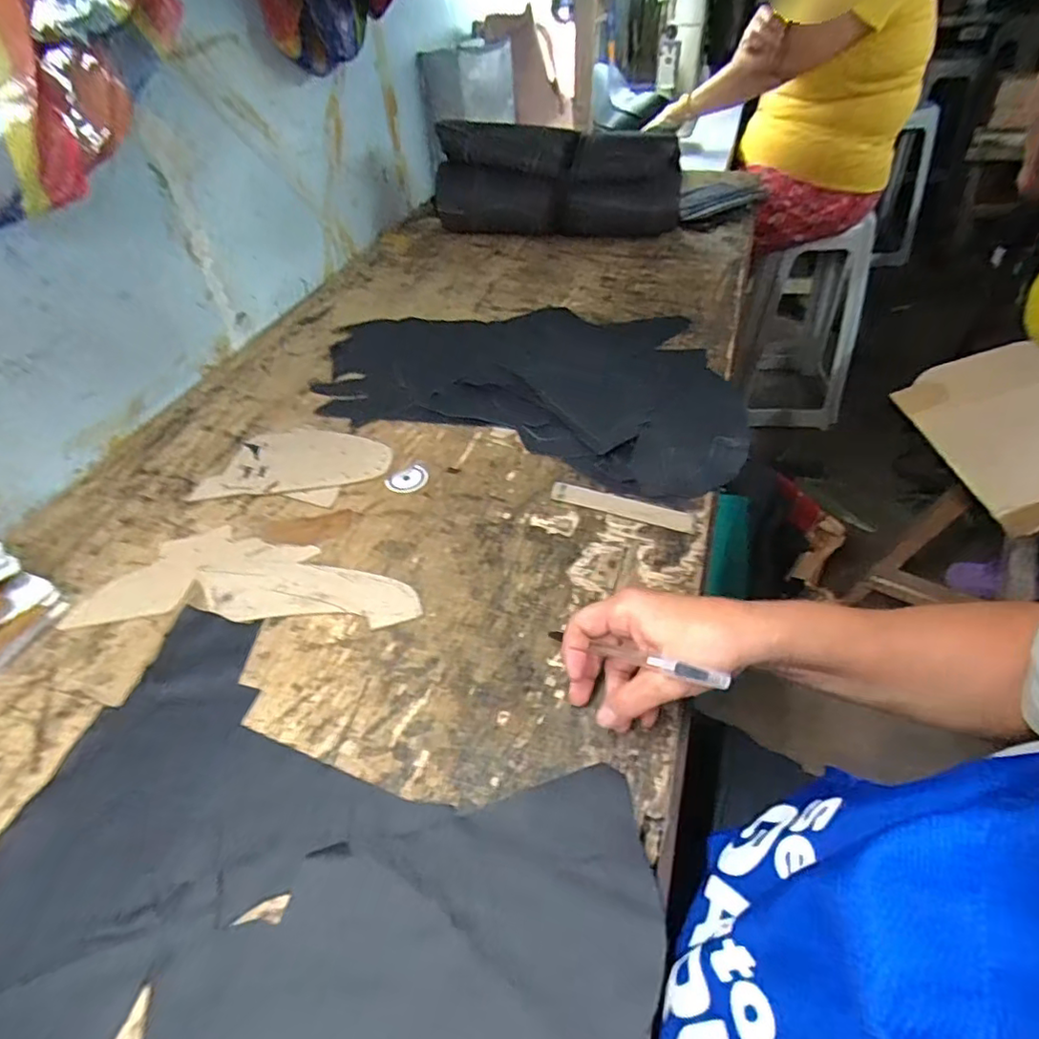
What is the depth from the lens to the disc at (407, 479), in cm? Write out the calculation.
Edge pixels: (388, 489), (428, 472)
Physical span parallel to the image plane: about 4.2 cm
Span in pixels = sqrt((428 - 388)^2 + (489 - 472)^2) = 43 px
Focal length: about 590 px
Depth = focal length * physical span / span in pixels = 590 * 4.2 / 43 = 57.6 cm
